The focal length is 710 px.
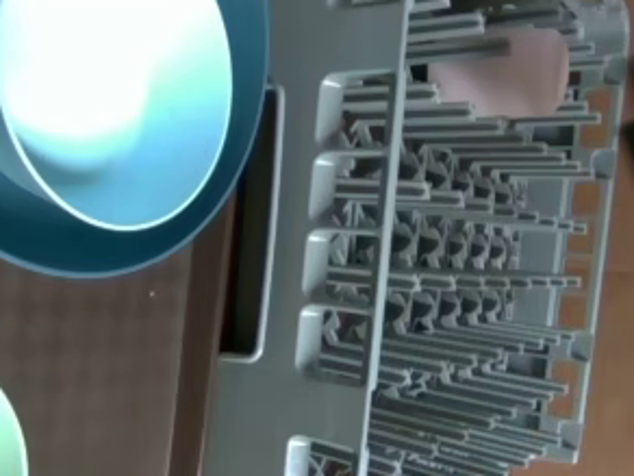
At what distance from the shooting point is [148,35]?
0.31 meters

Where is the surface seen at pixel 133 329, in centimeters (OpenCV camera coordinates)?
(-9.2, 4.5, 34.3)

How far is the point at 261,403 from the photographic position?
0.38m

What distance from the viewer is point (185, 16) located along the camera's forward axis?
1.002ft

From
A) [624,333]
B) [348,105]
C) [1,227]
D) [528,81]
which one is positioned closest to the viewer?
[1,227]

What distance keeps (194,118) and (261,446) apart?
0.18 m

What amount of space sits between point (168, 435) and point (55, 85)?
0.625ft

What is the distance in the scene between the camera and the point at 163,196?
0.982ft

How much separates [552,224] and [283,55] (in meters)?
0.43

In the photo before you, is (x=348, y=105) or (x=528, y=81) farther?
(x=528, y=81)

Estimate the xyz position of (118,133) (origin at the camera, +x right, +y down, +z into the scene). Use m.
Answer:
(-0.090, -0.047, 0.315)

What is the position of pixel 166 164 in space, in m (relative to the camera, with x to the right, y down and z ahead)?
(-0.068, -0.032, 0.312)

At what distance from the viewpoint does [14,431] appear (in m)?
0.23

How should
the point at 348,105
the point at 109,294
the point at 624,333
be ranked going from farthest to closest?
the point at 624,333, the point at 348,105, the point at 109,294

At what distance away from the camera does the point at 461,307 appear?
678 mm

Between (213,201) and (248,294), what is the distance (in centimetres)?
8.0

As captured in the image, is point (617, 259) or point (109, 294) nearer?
point (109, 294)

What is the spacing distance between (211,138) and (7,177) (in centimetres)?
9.2

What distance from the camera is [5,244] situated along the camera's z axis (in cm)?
23.2

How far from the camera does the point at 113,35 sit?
30.6 cm

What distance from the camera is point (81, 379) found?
1.038ft

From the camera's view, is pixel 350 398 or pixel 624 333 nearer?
pixel 350 398

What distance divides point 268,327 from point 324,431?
2.46 inches
